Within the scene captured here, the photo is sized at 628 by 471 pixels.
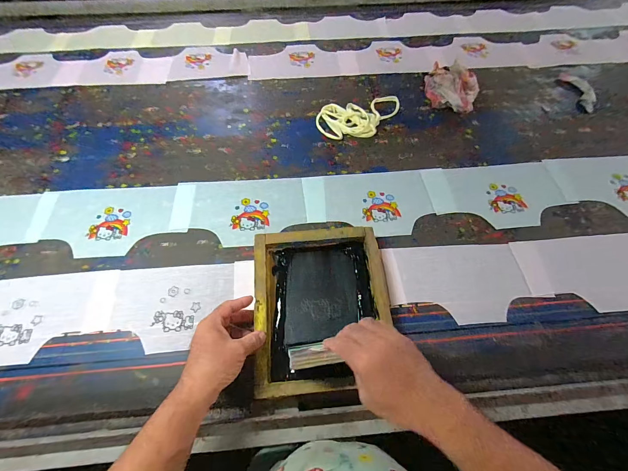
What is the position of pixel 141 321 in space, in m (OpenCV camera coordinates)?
(-0.301, 0.151, 0.508)

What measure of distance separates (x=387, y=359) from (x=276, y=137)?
57.8 centimetres

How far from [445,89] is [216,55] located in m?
0.659

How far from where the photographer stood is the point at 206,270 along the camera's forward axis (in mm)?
556

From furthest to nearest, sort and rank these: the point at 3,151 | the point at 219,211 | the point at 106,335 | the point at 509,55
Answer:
the point at 509,55 > the point at 3,151 > the point at 219,211 > the point at 106,335

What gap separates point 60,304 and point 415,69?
102.4 centimetres

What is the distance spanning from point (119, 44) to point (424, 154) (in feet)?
3.170

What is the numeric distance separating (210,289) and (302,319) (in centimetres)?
18.1

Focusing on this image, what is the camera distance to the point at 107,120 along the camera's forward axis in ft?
2.416

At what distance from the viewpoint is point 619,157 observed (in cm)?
66.2

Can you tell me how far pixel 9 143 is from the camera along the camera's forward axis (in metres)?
0.685

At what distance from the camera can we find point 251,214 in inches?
24.15

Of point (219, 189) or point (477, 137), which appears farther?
point (477, 137)

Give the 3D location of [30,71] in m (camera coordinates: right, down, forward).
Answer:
(-0.800, -0.462, 0.820)

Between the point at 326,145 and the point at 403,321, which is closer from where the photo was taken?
the point at 403,321

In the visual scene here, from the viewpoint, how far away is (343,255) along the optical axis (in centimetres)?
56.5

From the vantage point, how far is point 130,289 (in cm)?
53.1

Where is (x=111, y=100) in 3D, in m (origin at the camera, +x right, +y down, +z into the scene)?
(-0.540, -0.358, 0.772)

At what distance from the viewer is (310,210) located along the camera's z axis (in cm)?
61.9

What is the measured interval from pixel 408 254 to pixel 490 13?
0.956 metres

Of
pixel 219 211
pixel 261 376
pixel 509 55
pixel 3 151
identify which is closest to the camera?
pixel 261 376

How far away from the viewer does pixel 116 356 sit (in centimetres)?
48.7

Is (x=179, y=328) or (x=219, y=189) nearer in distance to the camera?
(x=179, y=328)
